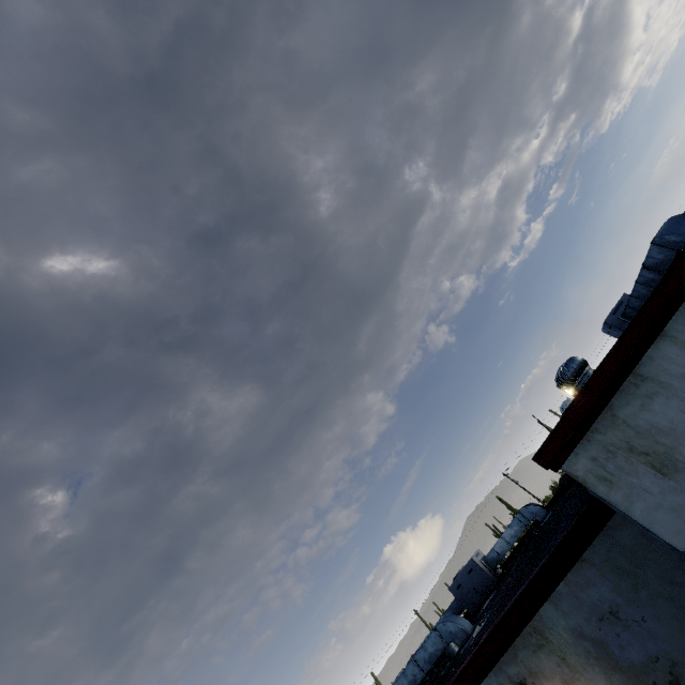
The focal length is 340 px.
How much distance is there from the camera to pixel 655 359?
137 inches

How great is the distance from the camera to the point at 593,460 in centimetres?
359

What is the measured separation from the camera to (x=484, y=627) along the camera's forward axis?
744 centimetres

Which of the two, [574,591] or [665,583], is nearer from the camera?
[665,583]

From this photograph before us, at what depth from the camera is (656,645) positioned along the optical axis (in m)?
4.16

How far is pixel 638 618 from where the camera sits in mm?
4289

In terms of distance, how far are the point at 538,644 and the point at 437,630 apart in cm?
440

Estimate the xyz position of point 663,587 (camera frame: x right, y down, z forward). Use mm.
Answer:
(3956, 3018, 4227)

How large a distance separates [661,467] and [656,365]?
3.24ft

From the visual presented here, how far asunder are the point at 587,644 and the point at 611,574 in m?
0.98

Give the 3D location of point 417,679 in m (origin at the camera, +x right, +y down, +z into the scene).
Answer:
(1.81, 8.09, 8.23)

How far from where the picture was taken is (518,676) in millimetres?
4820

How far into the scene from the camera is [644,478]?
3344 mm

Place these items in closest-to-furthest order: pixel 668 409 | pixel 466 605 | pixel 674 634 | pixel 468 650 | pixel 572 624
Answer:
pixel 668 409
pixel 674 634
pixel 572 624
pixel 468 650
pixel 466 605

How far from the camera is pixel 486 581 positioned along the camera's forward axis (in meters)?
10.8

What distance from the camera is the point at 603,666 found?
172 inches

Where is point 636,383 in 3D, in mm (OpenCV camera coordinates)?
(3019, 423, 3520)

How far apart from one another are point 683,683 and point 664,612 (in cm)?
70

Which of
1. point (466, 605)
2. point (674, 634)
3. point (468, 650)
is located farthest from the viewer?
point (466, 605)

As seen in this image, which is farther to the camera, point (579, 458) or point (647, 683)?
point (647, 683)

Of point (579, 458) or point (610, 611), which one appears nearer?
point (579, 458)

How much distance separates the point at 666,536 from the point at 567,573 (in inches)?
80.4

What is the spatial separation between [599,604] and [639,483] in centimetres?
241
